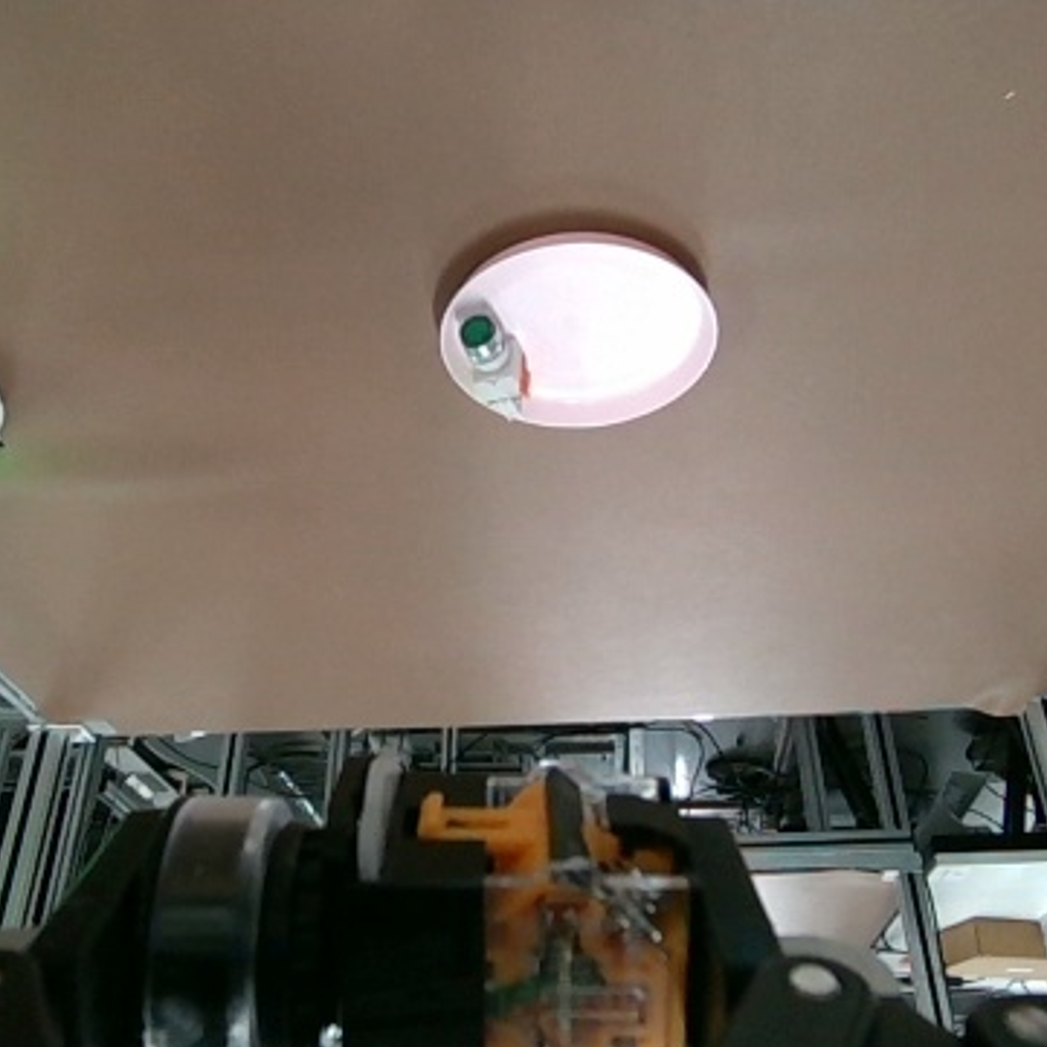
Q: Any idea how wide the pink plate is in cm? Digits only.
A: 18.3
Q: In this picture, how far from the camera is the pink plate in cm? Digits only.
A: 75.5
